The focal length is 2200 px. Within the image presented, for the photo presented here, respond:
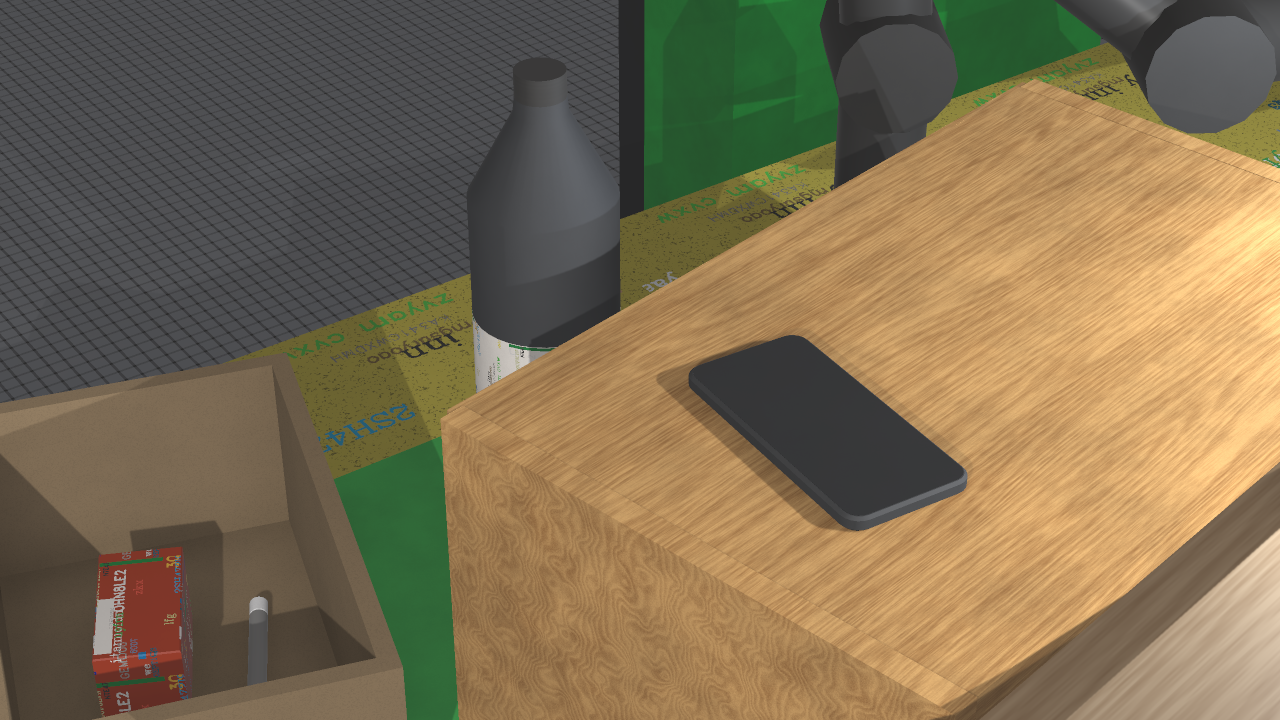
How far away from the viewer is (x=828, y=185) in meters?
1.752

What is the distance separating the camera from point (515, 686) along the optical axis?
3.619 ft

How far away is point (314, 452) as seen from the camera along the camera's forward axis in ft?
4.087

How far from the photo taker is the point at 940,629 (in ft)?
3.027

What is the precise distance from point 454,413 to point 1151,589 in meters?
0.368

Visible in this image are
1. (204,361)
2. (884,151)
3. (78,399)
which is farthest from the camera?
(204,361)

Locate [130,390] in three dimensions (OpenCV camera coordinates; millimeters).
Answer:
(-300, 18, 1297)

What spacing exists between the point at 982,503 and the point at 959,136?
0.355m

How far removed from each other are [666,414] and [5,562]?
49.5 cm

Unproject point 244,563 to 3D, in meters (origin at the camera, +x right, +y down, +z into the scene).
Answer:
(-0.242, 0.125, 1.348)

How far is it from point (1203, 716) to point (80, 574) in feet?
2.220

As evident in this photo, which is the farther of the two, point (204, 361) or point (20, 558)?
point (204, 361)

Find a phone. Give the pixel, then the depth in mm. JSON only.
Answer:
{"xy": [827, 432], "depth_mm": 1027}

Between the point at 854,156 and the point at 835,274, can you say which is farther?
the point at 854,156

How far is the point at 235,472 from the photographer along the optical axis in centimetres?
135.2

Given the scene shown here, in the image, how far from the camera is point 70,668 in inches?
49.94

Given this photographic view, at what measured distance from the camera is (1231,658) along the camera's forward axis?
1.078 m

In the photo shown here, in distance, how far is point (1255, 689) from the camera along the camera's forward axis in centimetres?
106.0
